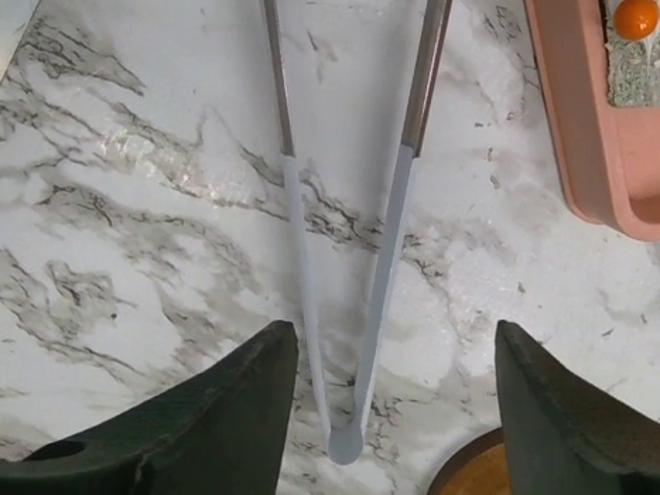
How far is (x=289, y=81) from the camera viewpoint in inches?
9.37

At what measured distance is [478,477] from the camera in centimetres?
30.5

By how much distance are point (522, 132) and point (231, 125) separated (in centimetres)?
11.7

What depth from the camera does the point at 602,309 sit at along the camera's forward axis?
28.2cm

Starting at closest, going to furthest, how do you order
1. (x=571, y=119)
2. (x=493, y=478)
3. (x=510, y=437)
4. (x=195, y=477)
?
1. (x=195, y=477)
2. (x=510, y=437)
3. (x=571, y=119)
4. (x=493, y=478)

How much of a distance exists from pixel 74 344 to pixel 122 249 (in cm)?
4.9

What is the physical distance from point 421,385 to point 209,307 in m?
0.105

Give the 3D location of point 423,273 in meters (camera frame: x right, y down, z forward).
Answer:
(0.042, 0.012, 0.271)

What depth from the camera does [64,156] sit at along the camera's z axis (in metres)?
0.246

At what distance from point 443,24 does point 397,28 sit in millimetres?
17

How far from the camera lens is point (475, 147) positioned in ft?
0.820

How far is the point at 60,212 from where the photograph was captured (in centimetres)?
25.4

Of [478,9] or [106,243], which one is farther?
[106,243]

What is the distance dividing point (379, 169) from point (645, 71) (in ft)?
0.351

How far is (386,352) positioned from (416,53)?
0.134 meters

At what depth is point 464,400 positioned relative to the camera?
0.298 m

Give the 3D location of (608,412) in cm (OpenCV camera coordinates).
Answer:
(4.1, 2.4, 8.5)

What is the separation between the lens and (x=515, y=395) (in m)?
0.116

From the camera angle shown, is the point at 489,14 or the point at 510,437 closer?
the point at 510,437

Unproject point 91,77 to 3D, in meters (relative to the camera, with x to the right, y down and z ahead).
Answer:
(-0.084, -0.061, 0.235)

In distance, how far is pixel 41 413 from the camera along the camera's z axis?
28.7 cm

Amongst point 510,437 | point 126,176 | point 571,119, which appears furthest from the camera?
point 126,176
